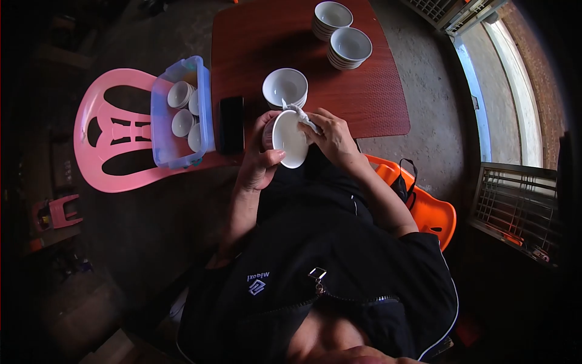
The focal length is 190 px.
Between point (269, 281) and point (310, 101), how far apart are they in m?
0.45

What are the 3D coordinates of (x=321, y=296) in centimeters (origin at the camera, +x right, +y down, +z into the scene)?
(3.5, 12.0, 16.0)

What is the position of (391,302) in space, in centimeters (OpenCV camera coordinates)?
(10.2, 12.2, 13.1)

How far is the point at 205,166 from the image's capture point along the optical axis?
585 mm

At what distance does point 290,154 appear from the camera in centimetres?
34.6

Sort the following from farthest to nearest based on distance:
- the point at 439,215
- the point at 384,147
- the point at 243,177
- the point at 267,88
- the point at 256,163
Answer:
the point at 384,147 → the point at 439,215 → the point at 267,88 → the point at 243,177 → the point at 256,163

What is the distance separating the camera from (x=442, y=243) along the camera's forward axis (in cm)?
48.9

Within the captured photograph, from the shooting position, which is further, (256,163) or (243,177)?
(243,177)

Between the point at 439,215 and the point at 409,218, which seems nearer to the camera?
the point at 409,218

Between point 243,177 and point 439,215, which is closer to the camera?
point 243,177

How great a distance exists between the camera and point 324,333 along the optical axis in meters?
0.13

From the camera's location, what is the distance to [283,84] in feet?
1.30

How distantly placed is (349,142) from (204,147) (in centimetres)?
35.7

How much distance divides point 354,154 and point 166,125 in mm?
596

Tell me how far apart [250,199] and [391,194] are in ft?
0.91

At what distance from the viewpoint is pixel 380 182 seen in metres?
0.32

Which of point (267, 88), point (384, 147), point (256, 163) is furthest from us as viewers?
point (384, 147)

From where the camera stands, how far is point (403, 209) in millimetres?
335

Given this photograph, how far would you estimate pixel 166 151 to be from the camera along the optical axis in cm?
53.0

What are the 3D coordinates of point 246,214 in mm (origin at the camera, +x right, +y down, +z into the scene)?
(-79, 68, 345)

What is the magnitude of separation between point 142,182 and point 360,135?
67.7 centimetres

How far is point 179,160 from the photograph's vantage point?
0.47 m

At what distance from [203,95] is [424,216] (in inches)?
36.78
